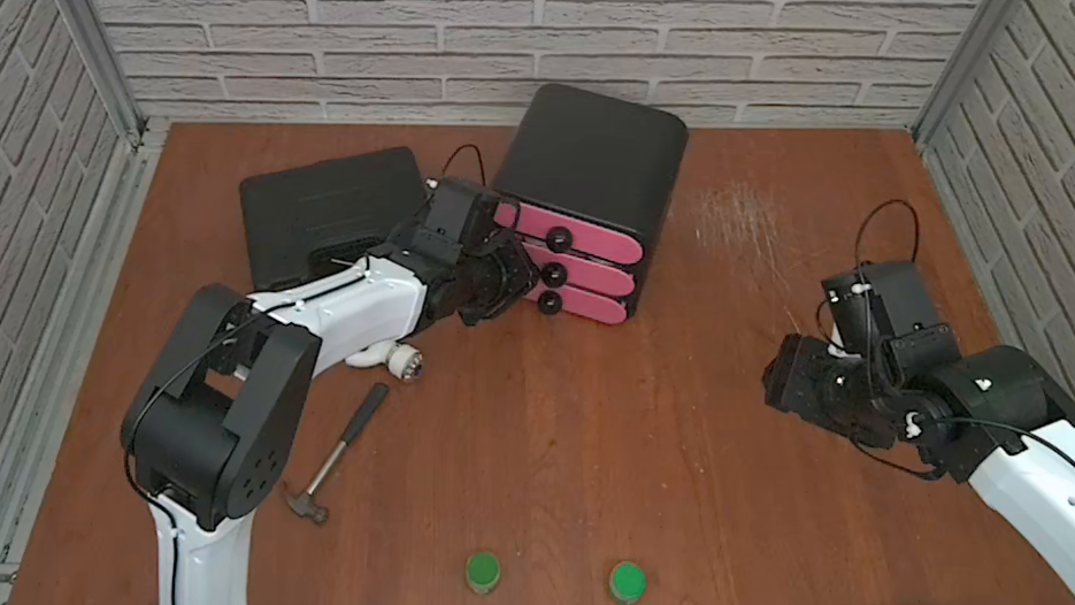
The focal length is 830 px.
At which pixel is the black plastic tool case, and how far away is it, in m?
(311, 205), 1.070 m
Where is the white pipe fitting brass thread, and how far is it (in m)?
(406, 360), 0.948 m
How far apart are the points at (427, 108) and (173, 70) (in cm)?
36.6
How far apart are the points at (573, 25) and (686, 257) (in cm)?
34.8
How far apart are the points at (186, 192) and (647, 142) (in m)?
0.630
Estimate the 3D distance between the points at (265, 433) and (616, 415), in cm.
52.6
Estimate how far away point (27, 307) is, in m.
1.007
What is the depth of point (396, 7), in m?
1.112
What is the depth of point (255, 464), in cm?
51.5
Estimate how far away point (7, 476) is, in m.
0.951
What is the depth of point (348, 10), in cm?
112.1
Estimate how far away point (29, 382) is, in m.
1.015
